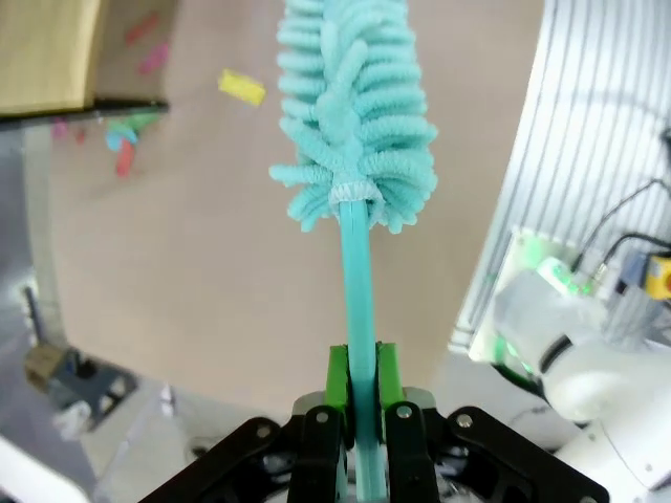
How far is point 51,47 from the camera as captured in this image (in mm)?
220

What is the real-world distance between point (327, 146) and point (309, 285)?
34.4 cm

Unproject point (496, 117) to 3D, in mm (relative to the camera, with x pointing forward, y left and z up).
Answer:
(374, -172, 154)

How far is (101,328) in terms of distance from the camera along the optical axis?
0.515 m

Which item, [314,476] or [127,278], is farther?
[127,278]

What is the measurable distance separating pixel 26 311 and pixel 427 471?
8.038 feet

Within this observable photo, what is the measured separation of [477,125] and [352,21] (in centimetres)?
30.0

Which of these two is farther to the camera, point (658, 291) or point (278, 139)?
point (658, 291)

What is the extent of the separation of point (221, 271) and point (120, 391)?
166.1 centimetres

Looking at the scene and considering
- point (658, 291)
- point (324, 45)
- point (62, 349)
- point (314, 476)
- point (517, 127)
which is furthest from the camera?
point (62, 349)

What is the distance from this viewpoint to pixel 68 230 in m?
0.458

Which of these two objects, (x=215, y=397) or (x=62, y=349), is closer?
(x=215, y=397)

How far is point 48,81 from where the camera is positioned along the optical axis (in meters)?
0.231

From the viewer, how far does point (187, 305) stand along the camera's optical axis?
483 mm

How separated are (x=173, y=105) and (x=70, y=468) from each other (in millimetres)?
3380

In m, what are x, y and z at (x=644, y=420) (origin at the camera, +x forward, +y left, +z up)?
(0.255, -0.292, -0.156)

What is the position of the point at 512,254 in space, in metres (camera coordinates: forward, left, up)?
(0.568, -0.277, 0.007)

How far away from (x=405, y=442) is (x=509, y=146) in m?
0.384

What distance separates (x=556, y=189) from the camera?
53.3 centimetres

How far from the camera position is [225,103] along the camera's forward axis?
38.7 centimetres

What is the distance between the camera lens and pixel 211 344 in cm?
50.3

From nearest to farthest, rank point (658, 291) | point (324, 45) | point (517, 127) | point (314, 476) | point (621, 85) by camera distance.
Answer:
point (314, 476)
point (324, 45)
point (517, 127)
point (621, 85)
point (658, 291)

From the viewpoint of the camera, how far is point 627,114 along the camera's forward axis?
18.57 inches
